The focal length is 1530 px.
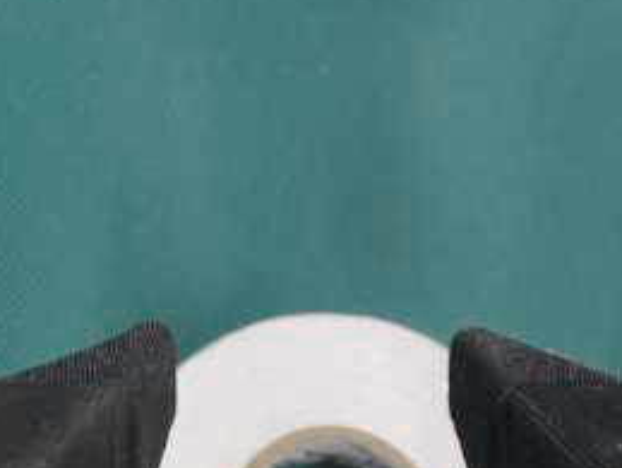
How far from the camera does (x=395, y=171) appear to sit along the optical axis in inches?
11.47

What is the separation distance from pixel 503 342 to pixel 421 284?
5.23 inches

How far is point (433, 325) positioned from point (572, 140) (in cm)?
4.7

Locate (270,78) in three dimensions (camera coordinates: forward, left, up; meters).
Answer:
(0.294, 0.008, 0.030)

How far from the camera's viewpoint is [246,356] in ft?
0.85

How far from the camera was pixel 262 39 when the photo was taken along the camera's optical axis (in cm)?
29.6

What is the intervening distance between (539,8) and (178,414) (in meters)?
0.11

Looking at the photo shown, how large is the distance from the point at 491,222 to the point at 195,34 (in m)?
0.07

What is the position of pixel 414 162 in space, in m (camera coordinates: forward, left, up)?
(0.292, -0.020, 0.014)

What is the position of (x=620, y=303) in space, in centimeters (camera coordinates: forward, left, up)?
(28.9, -5.8, -1.3)

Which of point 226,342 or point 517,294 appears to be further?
point 517,294

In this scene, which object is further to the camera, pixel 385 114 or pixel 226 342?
pixel 385 114

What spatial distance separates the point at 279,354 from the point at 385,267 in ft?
0.11

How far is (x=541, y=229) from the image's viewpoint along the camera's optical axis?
0.29 meters

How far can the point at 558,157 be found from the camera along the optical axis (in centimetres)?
29.6

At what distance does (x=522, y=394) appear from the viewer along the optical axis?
0.13m

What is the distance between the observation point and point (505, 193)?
0.961 feet

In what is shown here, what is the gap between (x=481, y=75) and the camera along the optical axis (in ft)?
0.98

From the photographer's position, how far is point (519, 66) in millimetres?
301

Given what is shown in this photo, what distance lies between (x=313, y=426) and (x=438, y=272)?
0.147 feet
